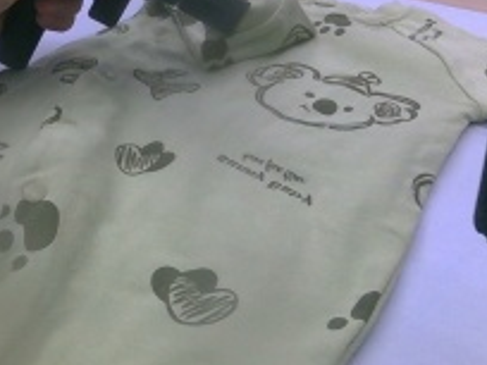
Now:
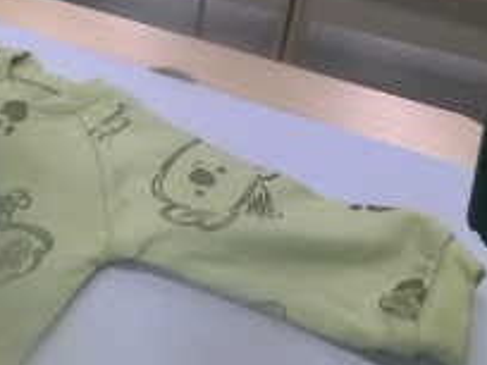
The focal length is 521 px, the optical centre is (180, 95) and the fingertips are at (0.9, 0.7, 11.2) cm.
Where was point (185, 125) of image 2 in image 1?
out of view
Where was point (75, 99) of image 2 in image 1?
[384, 15]
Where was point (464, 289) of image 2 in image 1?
out of view
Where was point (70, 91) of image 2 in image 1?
[375, 11]
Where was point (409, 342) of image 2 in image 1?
out of view
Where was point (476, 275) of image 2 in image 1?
out of view
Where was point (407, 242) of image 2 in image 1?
out of view
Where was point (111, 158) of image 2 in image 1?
[444, 52]
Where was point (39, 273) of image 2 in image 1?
[421, 120]
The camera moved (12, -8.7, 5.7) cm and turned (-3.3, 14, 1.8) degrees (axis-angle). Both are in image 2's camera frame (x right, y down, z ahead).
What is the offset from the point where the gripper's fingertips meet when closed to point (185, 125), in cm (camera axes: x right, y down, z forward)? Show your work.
Same point in image 1: out of view, so can't triangulate
Depth ≈ 34.3 cm
Right of the camera = (x - centre x) × depth / focal length = (185 - 180) × 34.3 / 521 = 0.3 cm
Down from the camera = (y - centre y) × depth / focal length = (125 - 95) × 34.3 / 521 = 2.0 cm
Offset = (right, down, depth) - fingertips = (0.3, 2.0, 34.3) - (0.9, 0.7, 11.2) = (-0.6, 1.3, 23.1) cm
If I closed now, would that point be between the fingertips? no
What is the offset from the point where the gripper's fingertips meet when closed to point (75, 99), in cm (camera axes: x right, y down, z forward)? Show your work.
Same point in image 1: (384, 15)
Lens distortion: small
With the camera's turn undone = (384, 15) rotated by (3.3, -14, -1.8) degrees = (246, -14)
Parallax in x = 246 - 75 = 171 px
Pixels from centre = 246 - 180 = 66 px
Depth = (focal length × move right - pixels from centre × move ahead) / parallax = (521 × 12 - 66 × 5.7) / 171 = (6252 - 376.2) / 171 = 5875.8 / 171 = 34.4 cm
Right of the camera = (x - centre x) × depth / focal length = (75 - 180) × 34.4 / 521 = -6.9 cm
Down from the camera = (y - centre y) × depth / focal length = (99 - 95) × 34.4 / 521 = 0.3 cm
Offset = (right, down, depth) - fingertips = (-6.9, 0.3, 34.4) - (0.9, 0.7, 11.2) = (-7.8, -0.4, 23.2) cm
If I closed now, would that point be between the fingertips? no
